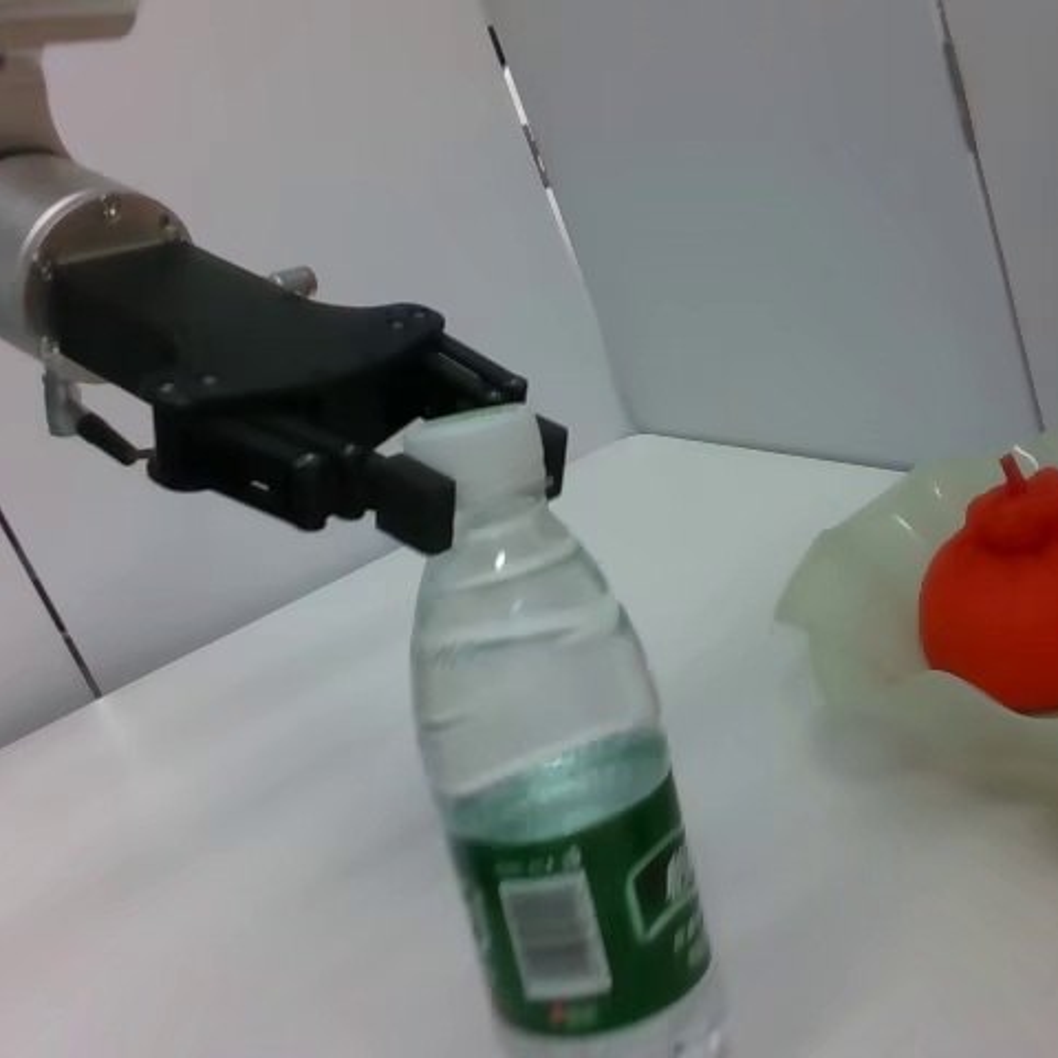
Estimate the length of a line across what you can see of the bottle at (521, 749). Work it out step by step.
True size ≈ 5.4 cm
Edges: (427, 770), (658, 720)
Size in the image = √((658 - 427)² + (770 - 720)²) = 236 px
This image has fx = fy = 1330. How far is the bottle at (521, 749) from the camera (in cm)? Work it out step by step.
Depth = focal length × true size / size in the image = 1330 × 5.4 / 236 = 30.4 cm
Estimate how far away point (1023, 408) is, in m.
0.627
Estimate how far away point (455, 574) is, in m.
0.303
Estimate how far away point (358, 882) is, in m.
0.515
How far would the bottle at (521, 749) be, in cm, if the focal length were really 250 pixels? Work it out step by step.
Depth = focal length × true size / size in the image = 250 × 5.4 / 236 = 5.7 cm
